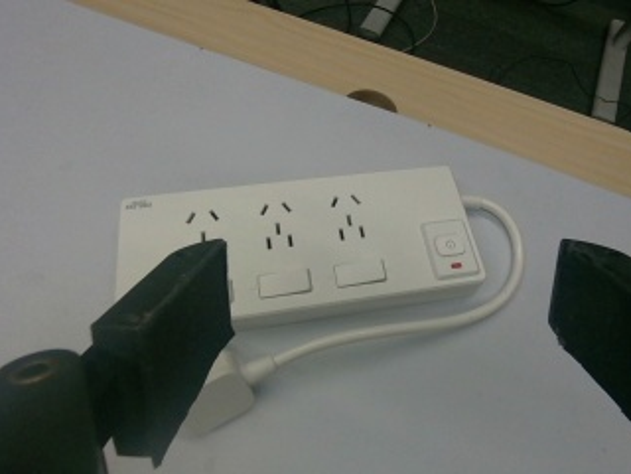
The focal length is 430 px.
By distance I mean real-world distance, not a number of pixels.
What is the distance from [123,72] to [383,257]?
258mm

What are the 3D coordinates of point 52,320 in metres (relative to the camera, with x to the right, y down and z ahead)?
(-0.152, 0.049, 0.261)

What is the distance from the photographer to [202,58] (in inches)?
14.17

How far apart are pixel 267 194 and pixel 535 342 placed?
193mm

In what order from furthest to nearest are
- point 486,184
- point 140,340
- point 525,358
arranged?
point 486,184 → point 525,358 → point 140,340

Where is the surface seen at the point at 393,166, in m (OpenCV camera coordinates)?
(0.058, -0.052, 0.315)

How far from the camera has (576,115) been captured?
373 mm

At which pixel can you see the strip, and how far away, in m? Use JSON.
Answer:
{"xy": [302, 251], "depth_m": 0.256}

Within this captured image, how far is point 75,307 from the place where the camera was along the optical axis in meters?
0.265

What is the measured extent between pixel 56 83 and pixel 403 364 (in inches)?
12.95

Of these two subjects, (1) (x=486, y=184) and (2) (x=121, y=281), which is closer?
(2) (x=121, y=281)

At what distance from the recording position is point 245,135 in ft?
1.067

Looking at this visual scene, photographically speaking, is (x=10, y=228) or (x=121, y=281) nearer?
(x=121, y=281)

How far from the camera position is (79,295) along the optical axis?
26.8cm

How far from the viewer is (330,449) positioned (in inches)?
9.11

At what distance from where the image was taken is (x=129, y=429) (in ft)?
0.228

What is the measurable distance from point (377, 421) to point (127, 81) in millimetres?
308

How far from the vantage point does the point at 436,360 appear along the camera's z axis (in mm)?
253
